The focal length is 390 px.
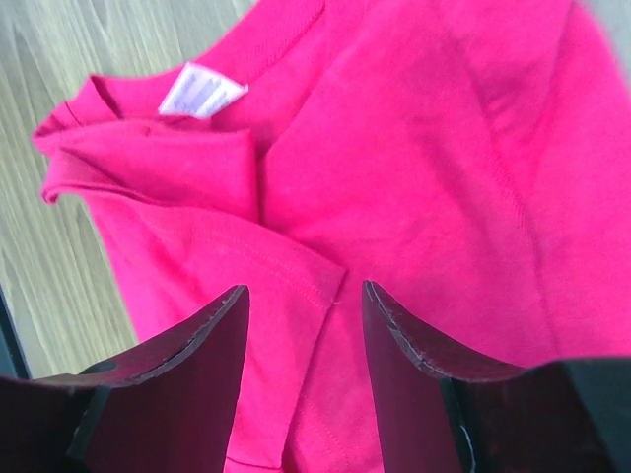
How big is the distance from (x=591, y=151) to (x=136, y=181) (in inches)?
7.59

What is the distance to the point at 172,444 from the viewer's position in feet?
0.230

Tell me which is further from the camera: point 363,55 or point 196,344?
point 363,55

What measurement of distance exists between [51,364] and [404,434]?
31.5cm

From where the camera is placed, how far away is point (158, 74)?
0.212m

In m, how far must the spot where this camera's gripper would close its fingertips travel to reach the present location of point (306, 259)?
0.033

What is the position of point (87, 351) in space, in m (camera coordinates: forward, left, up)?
(0.275, 0.164, -0.080)

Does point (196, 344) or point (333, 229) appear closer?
point (196, 344)

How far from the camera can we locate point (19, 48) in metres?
0.252

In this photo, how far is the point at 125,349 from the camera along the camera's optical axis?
25.9cm

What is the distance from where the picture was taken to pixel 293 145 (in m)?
0.180

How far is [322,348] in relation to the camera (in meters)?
0.192

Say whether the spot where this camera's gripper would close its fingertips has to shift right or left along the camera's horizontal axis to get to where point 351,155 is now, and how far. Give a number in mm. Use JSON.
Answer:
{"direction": "right", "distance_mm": 20}

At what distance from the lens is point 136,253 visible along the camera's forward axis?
0.641 feet

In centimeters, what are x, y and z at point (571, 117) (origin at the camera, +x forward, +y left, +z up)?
(13.3, -8.8, 4.2)

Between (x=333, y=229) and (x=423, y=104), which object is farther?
(x=333, y=229)

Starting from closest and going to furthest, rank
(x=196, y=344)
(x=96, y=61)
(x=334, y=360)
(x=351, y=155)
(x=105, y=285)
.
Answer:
(x=196, y=344)
(x=351, y=155)
(x=334, y=360)
(x=96, y=61)
(x=105, y=285)

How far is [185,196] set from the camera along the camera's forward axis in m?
0.192

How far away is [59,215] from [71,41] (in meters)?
0.111

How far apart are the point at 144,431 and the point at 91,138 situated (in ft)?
0.584

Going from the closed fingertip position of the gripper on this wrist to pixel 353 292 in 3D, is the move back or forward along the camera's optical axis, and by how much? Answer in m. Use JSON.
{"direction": "forward", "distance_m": 0.032}

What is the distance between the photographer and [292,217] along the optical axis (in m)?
0.186

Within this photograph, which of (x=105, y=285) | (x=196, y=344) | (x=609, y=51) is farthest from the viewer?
(x=105, y=285)

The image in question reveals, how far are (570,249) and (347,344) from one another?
102mm

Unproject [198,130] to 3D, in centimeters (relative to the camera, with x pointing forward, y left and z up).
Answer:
(20.3, 6.2, 5.7)

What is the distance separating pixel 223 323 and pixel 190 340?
17 mm

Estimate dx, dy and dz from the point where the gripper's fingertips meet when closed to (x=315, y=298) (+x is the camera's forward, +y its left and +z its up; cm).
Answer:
(3.6, -0.4, -0.9)
